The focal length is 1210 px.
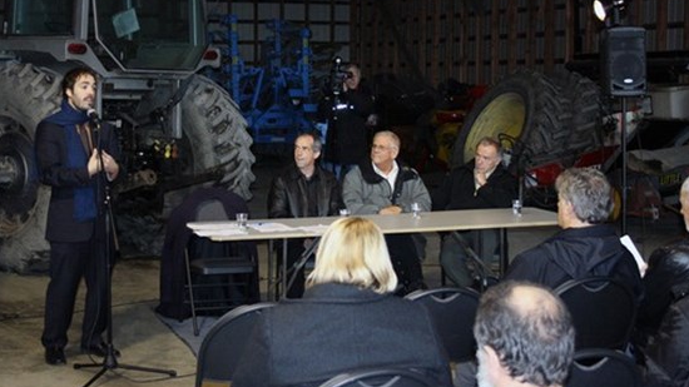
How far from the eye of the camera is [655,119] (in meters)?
10.8

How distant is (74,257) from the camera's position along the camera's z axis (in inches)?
227

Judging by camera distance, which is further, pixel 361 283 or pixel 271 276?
pixel 271 276

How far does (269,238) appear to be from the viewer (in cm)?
571

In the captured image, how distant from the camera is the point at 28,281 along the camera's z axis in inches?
314

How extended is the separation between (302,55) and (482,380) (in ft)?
45.7

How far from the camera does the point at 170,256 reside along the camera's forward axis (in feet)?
22.4

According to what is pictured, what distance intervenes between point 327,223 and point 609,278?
2130mm

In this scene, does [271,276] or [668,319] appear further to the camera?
[271,276]

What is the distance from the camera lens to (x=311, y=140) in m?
6.77

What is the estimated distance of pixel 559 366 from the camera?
239 centimetres

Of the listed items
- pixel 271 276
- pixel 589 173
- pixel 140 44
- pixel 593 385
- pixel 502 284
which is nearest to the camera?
pixel 502 284

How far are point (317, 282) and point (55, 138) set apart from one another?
2.88m

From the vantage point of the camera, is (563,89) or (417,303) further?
(563,89)

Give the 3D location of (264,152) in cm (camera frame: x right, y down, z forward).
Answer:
(-122, -63, 1845)

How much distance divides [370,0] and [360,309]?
1781cm

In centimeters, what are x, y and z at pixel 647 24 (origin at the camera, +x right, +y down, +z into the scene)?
(345, -193, 1382)

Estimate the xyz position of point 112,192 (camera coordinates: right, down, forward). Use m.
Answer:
(-1.23, -0.01, 6.38)

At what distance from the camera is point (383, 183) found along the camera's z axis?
6.82m

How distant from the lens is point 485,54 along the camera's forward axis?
1704 centimetres

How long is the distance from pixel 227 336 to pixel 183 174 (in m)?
5.41

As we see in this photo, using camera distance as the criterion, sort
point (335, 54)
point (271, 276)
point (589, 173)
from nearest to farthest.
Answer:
1. point (589, 173)
2. point (271, 276)
3. point (335, 54)

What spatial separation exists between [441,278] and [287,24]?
418 inches
